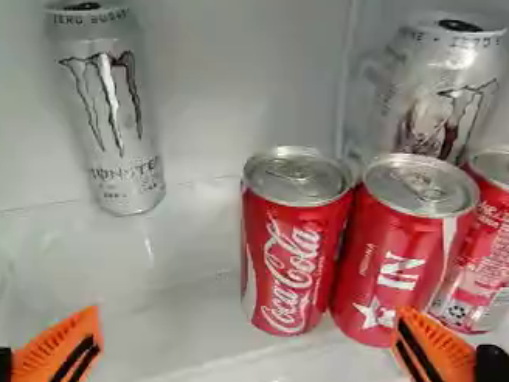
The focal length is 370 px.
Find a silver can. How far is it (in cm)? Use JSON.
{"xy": [95, 36], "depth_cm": 23.5}
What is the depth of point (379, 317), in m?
0.21
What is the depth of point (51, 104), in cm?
31.0
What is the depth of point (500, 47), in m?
0.20
